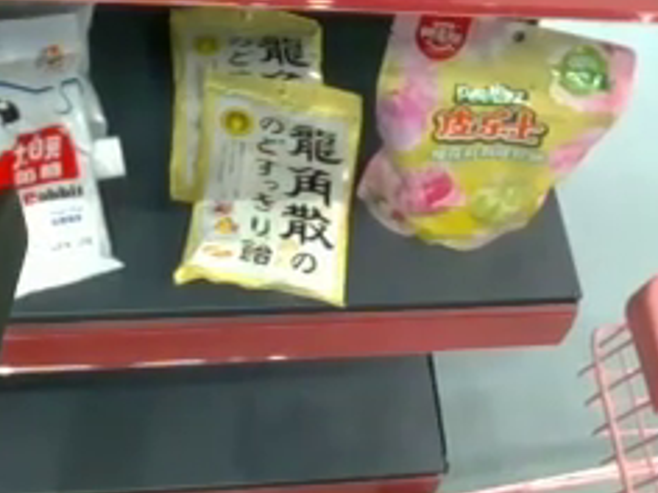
Question: What is the distance between point column 266, row 474 and point column 82, row 293, measured point to point? (Unit: cm) No need to be exact. Return JSON.
Answer: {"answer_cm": 44}

Question: please estimate depth for point column 313, row 477
(Unit: cm) No need to be exact. Return JSON.
Answer: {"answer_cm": 105}

Question: What's the camera depth reading for point column 266, row 474? (Unit: cm) No need to be exact. Return JSON.
Answer: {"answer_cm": 104}

Question: depth from camera for point column 90, row 377
(Unit: cm) No need to be exact. Return JSON.
Answer: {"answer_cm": 104}

